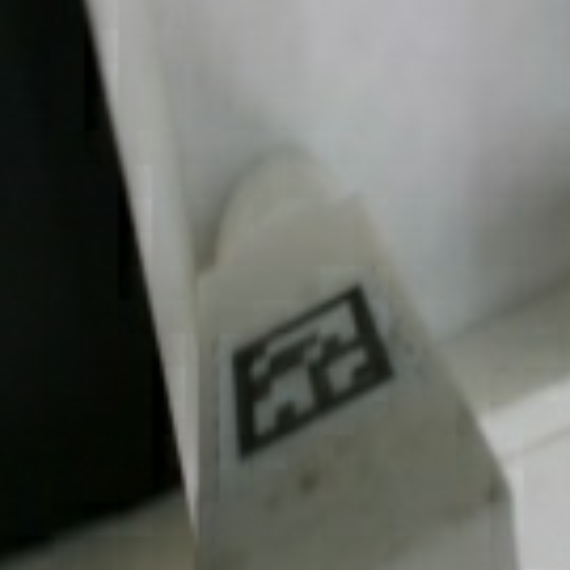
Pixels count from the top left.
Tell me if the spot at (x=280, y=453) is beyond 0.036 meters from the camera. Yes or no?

Yes.

